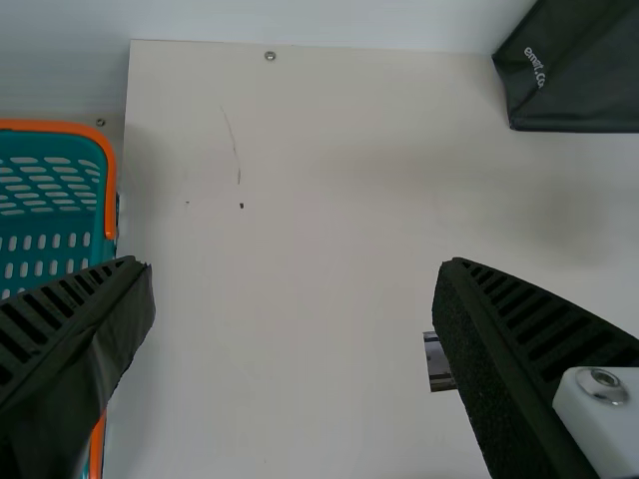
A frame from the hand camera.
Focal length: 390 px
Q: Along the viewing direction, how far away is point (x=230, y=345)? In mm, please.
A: 385mm
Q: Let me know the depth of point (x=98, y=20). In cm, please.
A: 44.3cm
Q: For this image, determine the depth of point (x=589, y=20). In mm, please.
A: 405mm
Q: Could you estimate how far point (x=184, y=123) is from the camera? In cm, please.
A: 45.1cm
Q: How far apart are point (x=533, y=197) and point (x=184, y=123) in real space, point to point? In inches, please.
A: 17.4in
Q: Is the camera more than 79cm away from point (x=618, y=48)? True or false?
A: false
